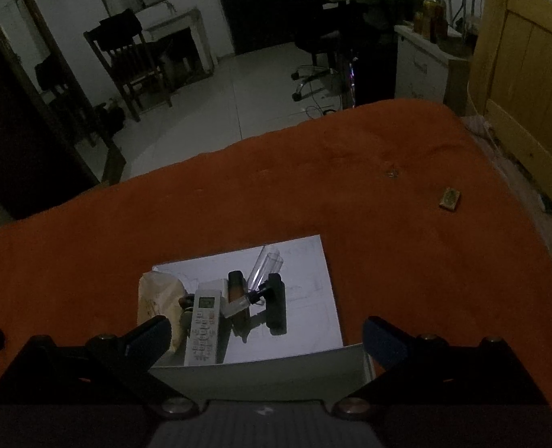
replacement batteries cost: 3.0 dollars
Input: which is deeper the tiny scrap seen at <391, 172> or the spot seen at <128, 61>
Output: The spot seen at <128, 61> is farther.
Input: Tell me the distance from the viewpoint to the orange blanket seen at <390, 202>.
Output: 24.5 inches.
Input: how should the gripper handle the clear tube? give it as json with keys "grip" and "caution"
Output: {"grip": "gently around the middle", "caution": "don't squeeze hard, it could crack"}
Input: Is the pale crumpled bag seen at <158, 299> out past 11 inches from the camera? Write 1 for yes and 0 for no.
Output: 1
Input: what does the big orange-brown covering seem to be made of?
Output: fabric
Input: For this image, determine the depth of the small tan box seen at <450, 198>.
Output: That's 23.1 inches.
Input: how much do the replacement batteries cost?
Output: 3.0 dollars
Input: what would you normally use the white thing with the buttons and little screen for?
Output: controlling an air conditioner or similar appliance
